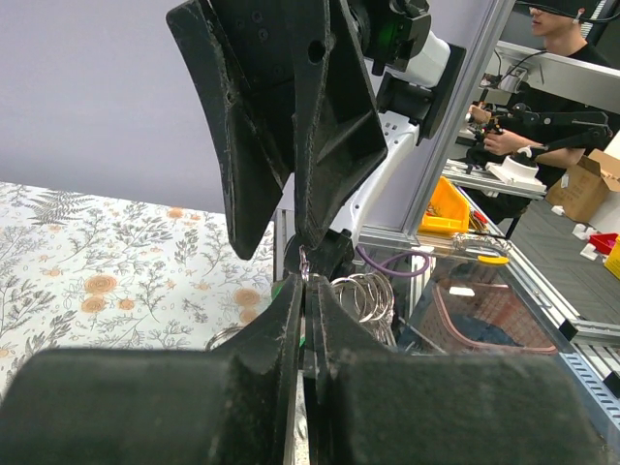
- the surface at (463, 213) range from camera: 0.88 m
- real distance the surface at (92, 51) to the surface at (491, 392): 0.78 m
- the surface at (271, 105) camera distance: 0.20 m
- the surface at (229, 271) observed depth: 0.60 m
